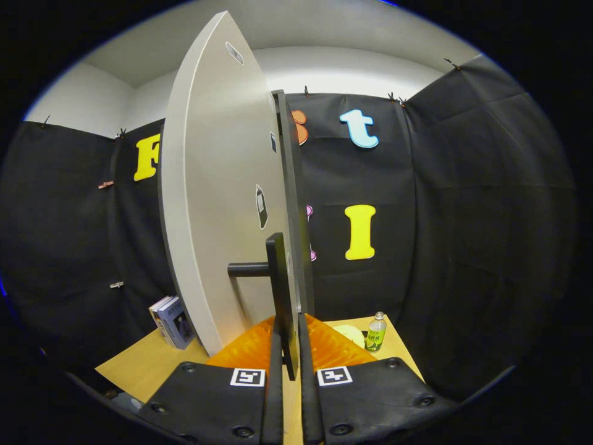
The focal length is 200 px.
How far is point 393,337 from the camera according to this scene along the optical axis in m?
0.571

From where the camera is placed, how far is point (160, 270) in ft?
2.898

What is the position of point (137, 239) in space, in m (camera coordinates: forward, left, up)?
(0.862, 0.875, -0.097)

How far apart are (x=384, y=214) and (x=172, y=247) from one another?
0.961 meters

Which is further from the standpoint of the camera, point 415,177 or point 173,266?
point 415,177

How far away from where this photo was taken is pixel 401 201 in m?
0.910

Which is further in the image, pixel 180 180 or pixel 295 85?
pixel 295 85

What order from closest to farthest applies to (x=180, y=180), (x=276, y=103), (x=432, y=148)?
(x=180, y=180), (x=276, y=103), (x=432, y=148)

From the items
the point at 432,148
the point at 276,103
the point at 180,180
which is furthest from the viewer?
the point at 432,148

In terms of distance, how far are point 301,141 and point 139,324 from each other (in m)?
1.562

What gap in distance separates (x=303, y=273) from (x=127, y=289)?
1167 millimetres

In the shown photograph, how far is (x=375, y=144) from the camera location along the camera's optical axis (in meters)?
0.893

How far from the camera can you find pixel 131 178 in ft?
2.786

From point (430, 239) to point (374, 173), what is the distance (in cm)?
47.2

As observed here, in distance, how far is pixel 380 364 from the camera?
6.0 cm

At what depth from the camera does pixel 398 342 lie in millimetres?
531

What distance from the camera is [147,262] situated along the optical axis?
2.862 feet

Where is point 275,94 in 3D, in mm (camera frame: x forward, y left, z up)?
(388, 45, 351)

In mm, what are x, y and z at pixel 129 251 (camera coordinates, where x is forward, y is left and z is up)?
(858, 955, -177)

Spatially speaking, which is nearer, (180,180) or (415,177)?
(180,180)

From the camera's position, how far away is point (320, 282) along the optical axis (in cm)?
93.1

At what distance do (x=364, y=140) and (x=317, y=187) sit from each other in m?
0.372

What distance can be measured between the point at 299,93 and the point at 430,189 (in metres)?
0.876
